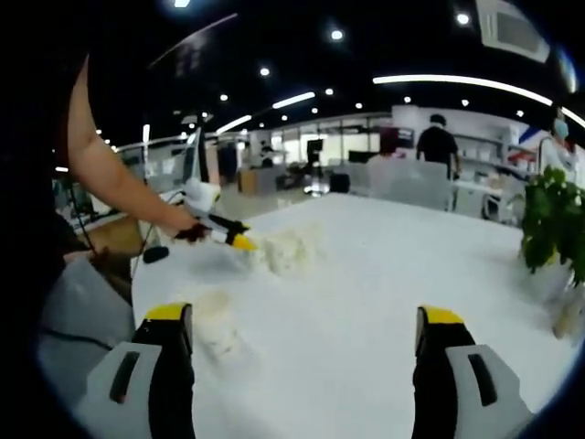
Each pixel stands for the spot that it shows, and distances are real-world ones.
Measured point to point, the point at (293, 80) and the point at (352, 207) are 3.74 metres apart.
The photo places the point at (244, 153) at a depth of 5.16 metres.
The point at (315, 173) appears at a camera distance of 5.23 metres.
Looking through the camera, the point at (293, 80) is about 3.25 metres away.
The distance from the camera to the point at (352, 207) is 0.93 metres.
